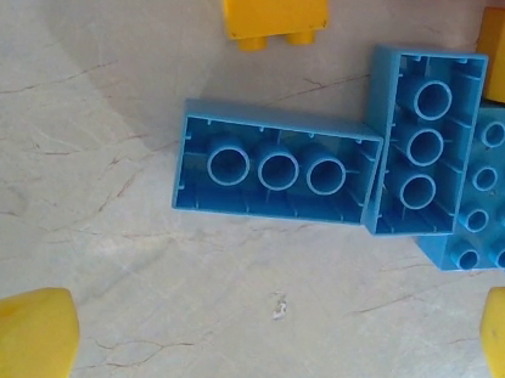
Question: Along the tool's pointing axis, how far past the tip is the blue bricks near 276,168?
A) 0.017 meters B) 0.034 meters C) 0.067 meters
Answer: C

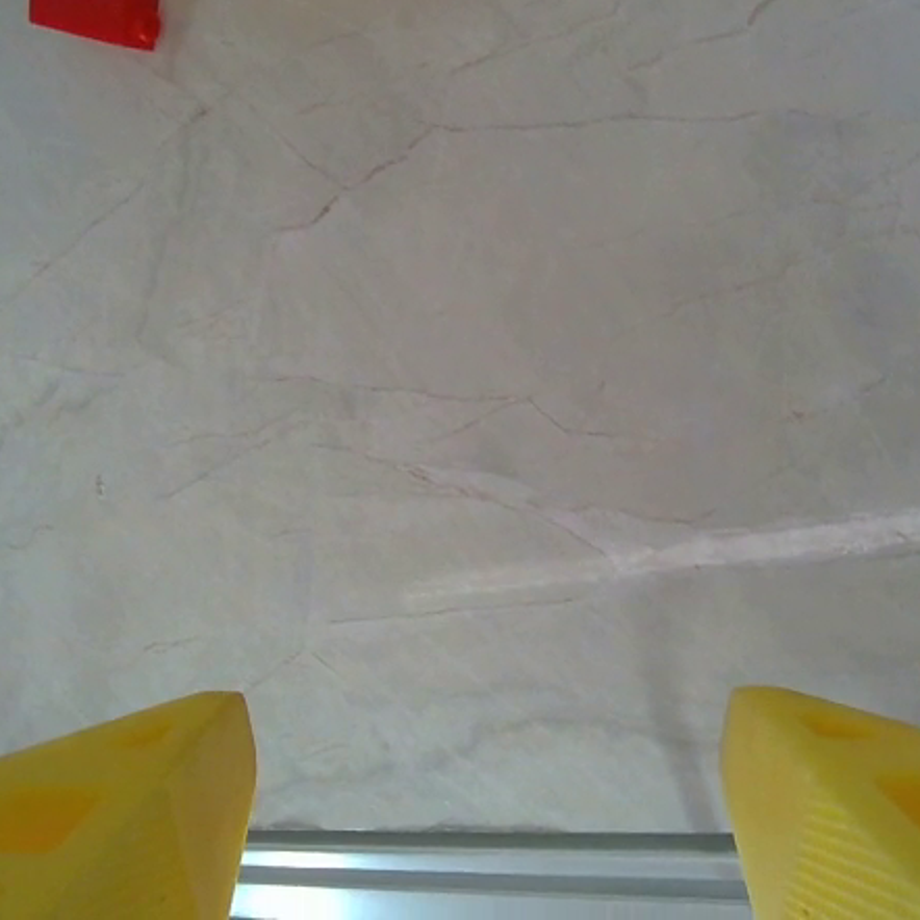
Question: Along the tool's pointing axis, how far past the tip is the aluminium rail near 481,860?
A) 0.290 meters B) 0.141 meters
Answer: B

